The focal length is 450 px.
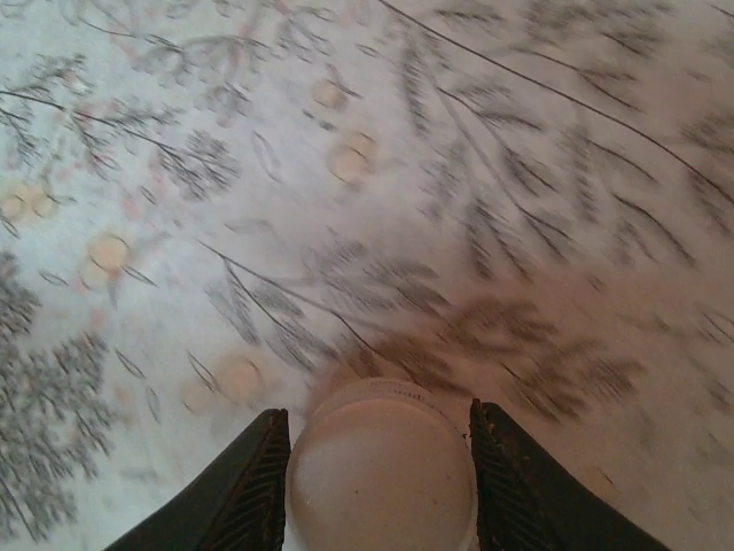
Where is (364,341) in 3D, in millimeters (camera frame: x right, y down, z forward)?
(-1, 15, 110)

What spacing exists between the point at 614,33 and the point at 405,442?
0.115m

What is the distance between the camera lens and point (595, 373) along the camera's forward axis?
0.349ft

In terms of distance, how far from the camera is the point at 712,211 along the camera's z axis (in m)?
0.110

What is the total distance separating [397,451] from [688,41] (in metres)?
0.126

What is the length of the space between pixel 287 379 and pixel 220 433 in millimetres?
21

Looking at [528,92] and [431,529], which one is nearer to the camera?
[431,529]

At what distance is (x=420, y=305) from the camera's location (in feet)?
0.361

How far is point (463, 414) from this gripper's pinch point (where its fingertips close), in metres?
0.023

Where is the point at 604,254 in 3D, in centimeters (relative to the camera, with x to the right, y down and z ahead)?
(5.8, -0.6, 10.9)

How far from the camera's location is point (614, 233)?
0.361 ft

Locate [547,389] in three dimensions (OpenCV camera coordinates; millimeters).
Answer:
(43, 26, 106)

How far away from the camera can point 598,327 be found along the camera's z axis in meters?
0.108

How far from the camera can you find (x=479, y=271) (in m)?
0.110

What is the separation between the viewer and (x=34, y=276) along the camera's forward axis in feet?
0.377

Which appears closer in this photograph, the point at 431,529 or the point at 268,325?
the point at 431,529

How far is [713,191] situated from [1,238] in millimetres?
183

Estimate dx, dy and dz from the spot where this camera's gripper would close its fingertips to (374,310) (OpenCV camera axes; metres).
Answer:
(-0.001, -0.025, 0.014)

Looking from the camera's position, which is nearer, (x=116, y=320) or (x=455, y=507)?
(x=455, y=507)

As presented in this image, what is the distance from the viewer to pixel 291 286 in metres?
0.112

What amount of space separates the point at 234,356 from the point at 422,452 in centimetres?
5.3

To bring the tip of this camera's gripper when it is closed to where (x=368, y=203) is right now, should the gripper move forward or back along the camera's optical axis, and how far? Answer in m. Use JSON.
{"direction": "forward", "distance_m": 0.017}

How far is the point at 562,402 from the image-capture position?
10.6cm

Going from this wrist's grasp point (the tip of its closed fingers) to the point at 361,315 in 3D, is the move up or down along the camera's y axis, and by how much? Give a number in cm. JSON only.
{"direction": "up", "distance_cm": 2.3}

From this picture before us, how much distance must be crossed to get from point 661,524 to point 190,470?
0.111m
